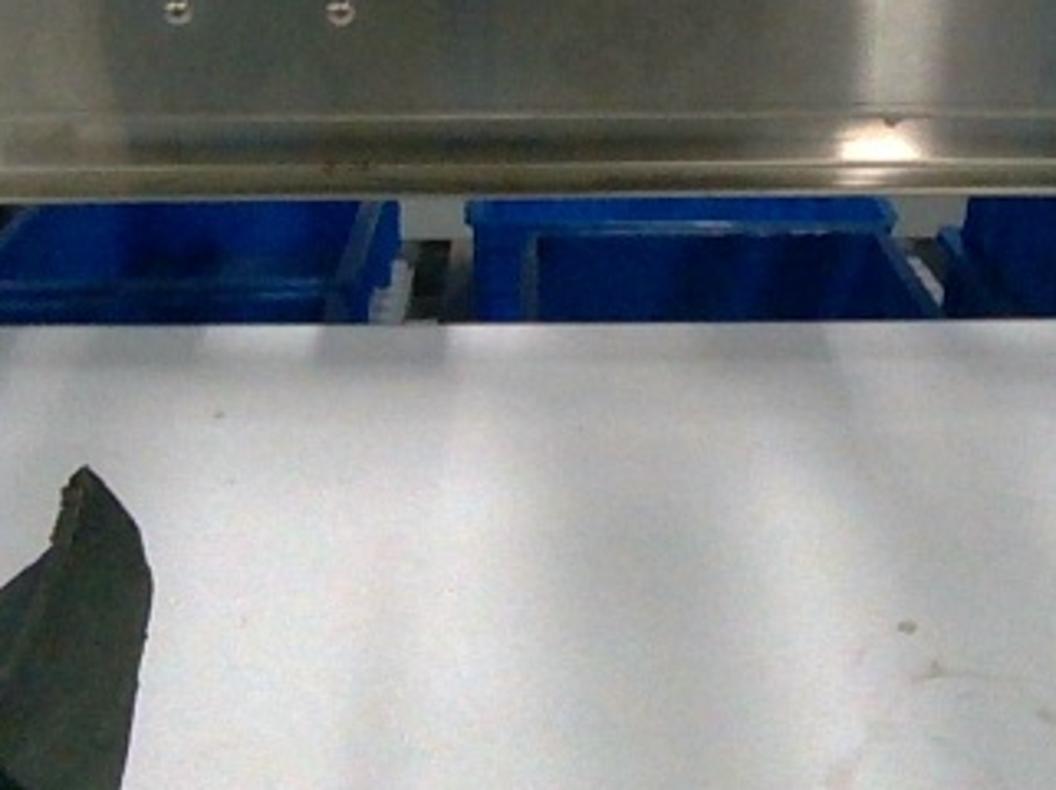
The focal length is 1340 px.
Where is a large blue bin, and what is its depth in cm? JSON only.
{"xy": [616, 258], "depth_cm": 128.0}
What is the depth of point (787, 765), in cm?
38.6
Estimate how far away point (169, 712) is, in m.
0.399
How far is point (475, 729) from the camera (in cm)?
39.6
